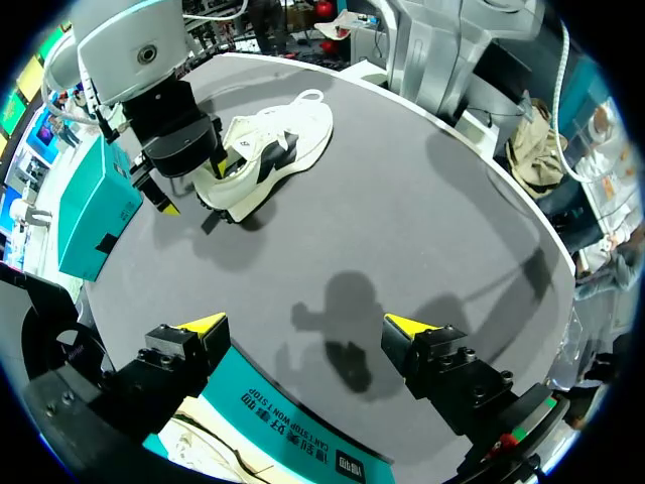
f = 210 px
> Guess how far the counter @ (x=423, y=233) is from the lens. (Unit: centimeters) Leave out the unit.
32.0
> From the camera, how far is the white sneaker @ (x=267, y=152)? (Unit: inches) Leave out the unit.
12.2
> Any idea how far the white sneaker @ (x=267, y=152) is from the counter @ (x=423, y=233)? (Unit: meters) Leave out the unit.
0.283
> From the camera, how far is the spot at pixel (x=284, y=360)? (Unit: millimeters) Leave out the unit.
278
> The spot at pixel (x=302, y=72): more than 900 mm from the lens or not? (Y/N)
N
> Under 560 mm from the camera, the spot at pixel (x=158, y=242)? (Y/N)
Y
